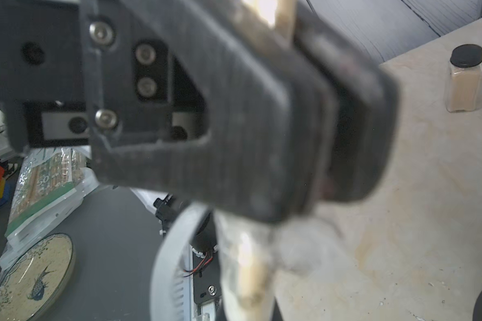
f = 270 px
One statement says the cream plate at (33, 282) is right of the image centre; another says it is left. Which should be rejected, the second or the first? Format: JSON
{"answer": "the first"}
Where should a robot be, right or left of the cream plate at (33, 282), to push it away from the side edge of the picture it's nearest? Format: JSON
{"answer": "left"}
